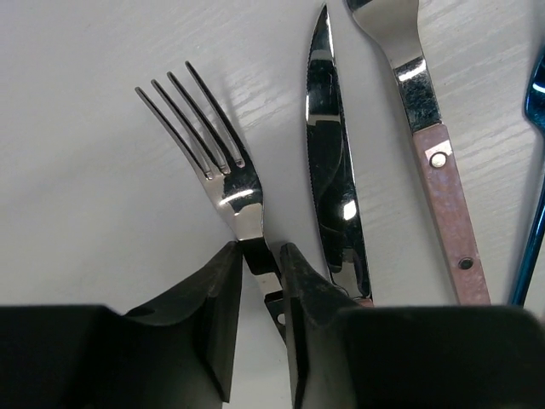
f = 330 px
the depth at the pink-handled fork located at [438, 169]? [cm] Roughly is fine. 12 centimeters.
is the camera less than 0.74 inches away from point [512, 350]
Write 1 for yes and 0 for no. 0
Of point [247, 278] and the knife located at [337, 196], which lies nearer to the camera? The knife located at [337, 196].
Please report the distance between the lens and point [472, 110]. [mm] 122 millimeters.
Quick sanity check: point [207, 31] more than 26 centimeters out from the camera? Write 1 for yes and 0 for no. 0
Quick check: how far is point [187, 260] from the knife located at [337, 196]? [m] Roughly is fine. 0.08 meters.
